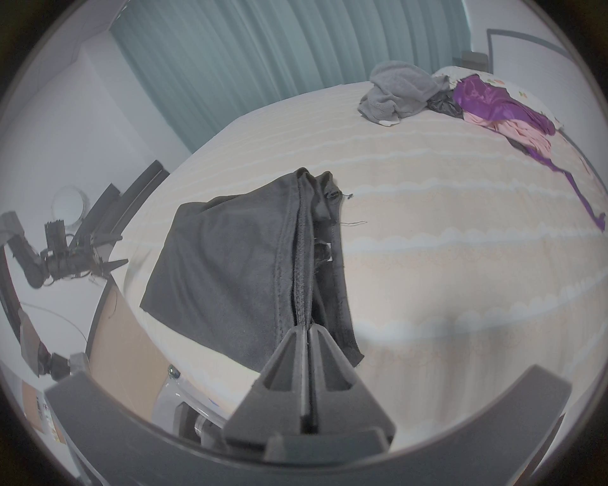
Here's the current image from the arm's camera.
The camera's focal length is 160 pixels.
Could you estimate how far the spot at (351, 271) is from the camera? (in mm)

137 mm.

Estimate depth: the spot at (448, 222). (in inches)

5.0 in.

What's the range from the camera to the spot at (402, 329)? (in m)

0.098 m.

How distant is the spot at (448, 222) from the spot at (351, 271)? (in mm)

111 mm.

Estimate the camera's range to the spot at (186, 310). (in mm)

153 mm.

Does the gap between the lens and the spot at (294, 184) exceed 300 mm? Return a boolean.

False

